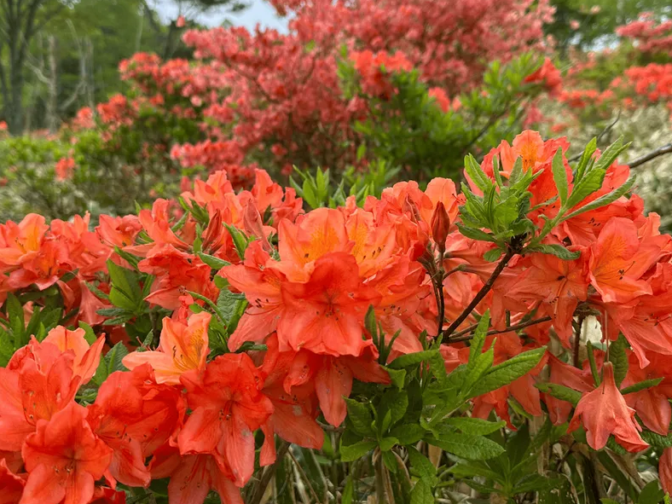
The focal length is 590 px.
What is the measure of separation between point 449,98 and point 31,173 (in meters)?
3.44

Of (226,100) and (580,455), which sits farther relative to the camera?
(226,100)

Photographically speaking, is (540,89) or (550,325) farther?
(540,89)

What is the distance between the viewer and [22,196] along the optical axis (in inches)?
205

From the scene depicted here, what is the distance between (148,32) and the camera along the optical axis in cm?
2760

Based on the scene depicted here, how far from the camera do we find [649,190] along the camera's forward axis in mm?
3927

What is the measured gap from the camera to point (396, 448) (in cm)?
94

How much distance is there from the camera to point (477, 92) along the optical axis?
3.10 meters

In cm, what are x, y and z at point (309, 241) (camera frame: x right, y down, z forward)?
(-3, -1, 69)

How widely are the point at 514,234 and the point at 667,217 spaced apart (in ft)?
11.7

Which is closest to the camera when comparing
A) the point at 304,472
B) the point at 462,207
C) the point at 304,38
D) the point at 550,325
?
the point at 462,207

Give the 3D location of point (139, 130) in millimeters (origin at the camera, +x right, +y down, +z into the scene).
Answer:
(-1769, -1094, 5201)

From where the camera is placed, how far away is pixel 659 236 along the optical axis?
2.44ft

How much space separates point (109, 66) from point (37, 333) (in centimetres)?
3051

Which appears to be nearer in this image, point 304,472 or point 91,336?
point 91,336

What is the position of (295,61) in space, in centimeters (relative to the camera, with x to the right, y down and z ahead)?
(-26, -124, 373)

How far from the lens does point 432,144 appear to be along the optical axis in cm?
292

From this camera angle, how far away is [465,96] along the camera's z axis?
10.3ft

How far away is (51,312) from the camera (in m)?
1.02

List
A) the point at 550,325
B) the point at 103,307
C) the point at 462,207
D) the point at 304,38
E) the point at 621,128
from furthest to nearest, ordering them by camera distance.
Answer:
the point at 621,128
the point at 304,38
the point at 103,307
the point at 550,325
the point at 462,207

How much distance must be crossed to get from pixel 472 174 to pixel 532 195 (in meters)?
0.08

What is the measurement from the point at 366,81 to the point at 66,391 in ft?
8.89

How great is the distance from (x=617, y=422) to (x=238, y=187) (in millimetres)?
2750
